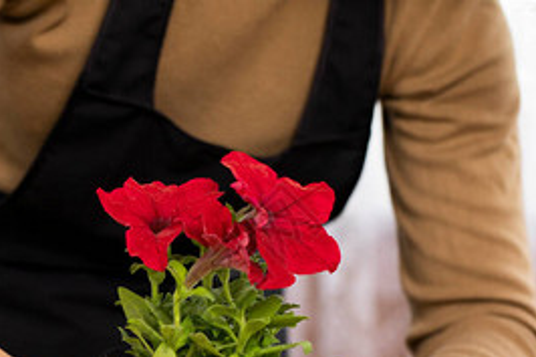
Operator: Tell me the distance from the camera to the red petunia flower located at (285, 222). Tell me briefly.
Robot: Around 3.0 ft.
Operator: How far is the spot at (244, 101) from me, looking through this camera? Tell me briefly.
Robot: The spot at (244, 101) sits about 4.0 ft away.
Operator: How far off is the spot at (17, 243) from whoever took this picture? Tell me briefly.
Robot: That's 4.2 ft.
Operator: Estimate depth: the spot at (89, 113). Tell me briefly.
Robot: Somewhere near 3.9 ft.
